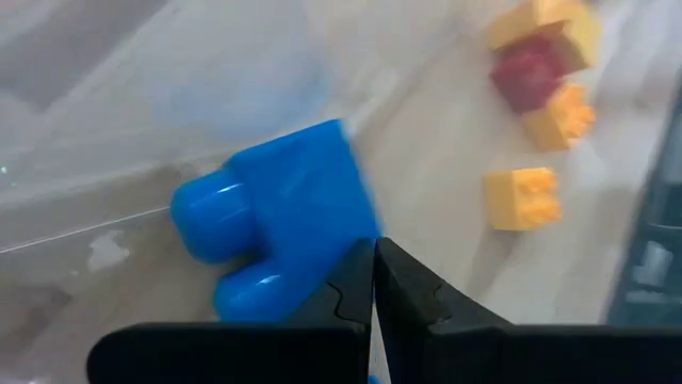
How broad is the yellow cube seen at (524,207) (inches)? 1.4 in
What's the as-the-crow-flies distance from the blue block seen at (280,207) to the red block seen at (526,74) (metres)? 0.160 m
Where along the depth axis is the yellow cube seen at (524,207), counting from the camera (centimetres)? 18.0 cm
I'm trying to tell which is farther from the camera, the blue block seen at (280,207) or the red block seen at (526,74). the red block
